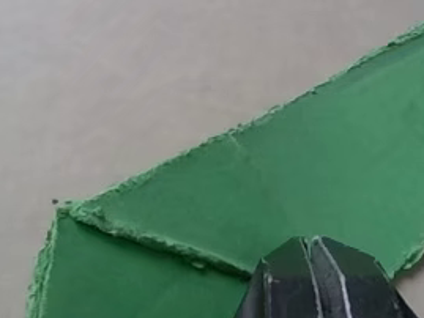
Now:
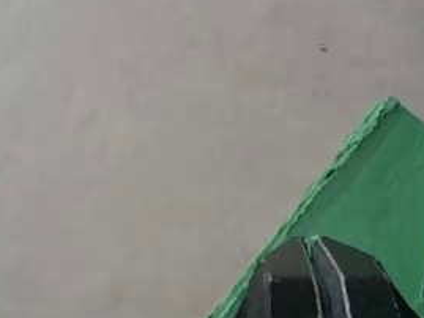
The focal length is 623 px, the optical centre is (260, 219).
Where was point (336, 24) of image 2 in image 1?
out of view
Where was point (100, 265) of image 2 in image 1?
[203, 63]
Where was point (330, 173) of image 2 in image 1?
[395, 43]
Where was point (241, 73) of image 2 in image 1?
out of view
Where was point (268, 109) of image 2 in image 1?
out of view
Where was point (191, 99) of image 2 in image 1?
out of view
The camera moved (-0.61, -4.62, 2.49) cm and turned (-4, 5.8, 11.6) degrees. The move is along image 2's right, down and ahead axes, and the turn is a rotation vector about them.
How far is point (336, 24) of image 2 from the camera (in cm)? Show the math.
In image 1: out of view, so can't triangulate
Depth ≈ 13.9 cm
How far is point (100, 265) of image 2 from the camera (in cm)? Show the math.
In image 1: (203, 63)
Lens distortion: small
Without the rotation = (203, 63) rotated by (4, -5.8, -11.6) degrees = (101, 35)
Parallax in y = 35 − 265 = -230 px
Pixels from centre = 35 − 219 = -184 px
Depth = (focal length × move down − pixels from centre × move ahead) / parallax = (623 × (-4.62) − (-184) × 2.49) / (-230) = (-2878.26 − (-458.16)) / (-230) = -2420.1 / (-230) = 10.5 cm
